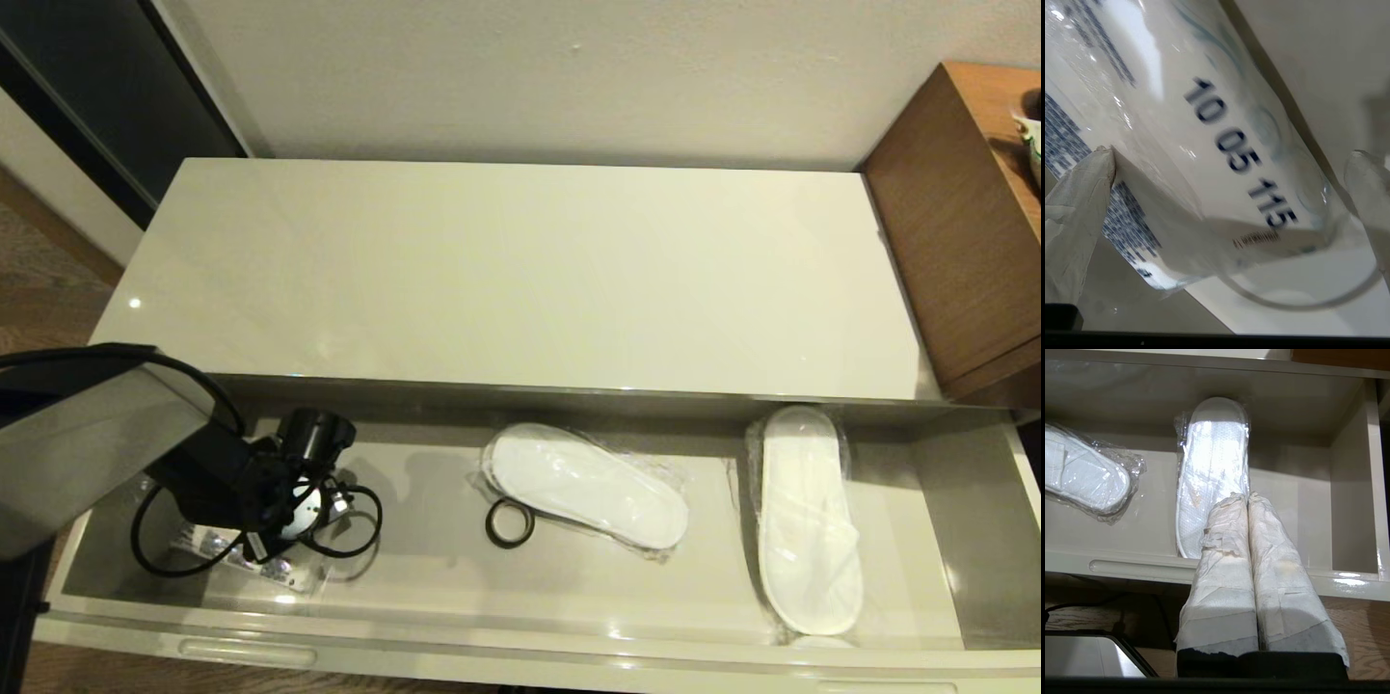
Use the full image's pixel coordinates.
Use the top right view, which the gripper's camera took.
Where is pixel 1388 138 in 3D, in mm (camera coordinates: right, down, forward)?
(78, -15, 146)

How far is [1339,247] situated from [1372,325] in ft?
0.201

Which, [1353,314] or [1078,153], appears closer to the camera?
[1078,153]

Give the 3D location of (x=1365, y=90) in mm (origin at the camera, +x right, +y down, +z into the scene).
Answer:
(65, -36, 140)

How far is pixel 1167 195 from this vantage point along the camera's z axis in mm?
126

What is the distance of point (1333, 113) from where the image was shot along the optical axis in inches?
5.78

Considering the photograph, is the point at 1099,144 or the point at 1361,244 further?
the point at 1361,244

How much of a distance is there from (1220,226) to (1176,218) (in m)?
0.019

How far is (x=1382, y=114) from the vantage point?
143 mm

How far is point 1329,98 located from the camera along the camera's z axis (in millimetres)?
145

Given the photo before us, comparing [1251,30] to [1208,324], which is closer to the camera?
[1251,30]

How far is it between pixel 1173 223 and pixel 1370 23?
0.116m

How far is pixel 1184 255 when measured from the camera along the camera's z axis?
142 millimetres

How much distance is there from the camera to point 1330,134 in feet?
0.494

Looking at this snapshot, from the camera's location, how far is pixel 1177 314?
0.206 meters

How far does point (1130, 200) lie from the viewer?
13.3cm

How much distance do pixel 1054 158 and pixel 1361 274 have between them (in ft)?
0.563
